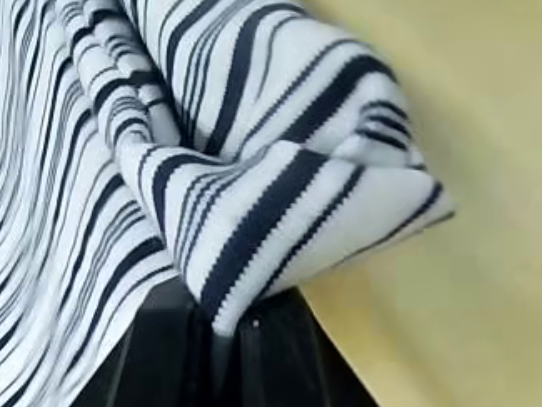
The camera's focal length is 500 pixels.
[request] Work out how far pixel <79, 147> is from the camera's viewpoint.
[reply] It's roughly 149 millimeters from the lens.
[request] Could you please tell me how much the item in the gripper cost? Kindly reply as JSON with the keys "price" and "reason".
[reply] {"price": null, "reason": "The price can't be told from the photo."}
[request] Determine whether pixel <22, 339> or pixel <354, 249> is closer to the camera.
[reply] The closer one is pixel <354, 249>.
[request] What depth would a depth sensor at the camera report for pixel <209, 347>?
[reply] Approximately 68 millimeters.
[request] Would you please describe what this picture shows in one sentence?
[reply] A black gripper is pinching a bunched white cloth with dark stripes above a plain yellowish surface.
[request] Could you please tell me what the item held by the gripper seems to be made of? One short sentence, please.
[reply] It seems to be made of soft fabric.
